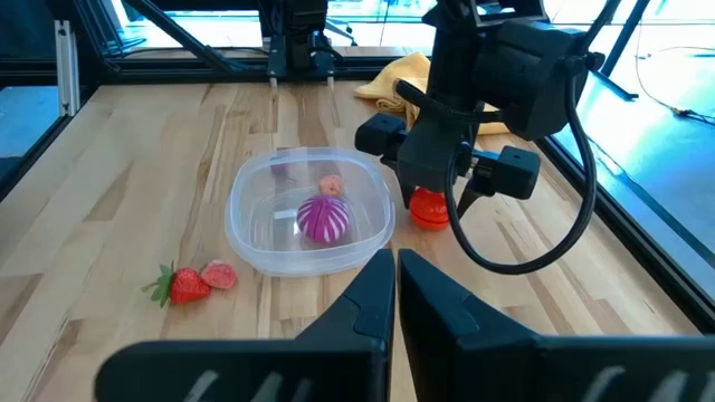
Does the fruit at (430, 209) sit on the left-hand side of the gripper in this picture?
no

Determine if the end effector, advanced 20 cm along its pointing direction, would still be short of the fruit at (430, 209).
yes

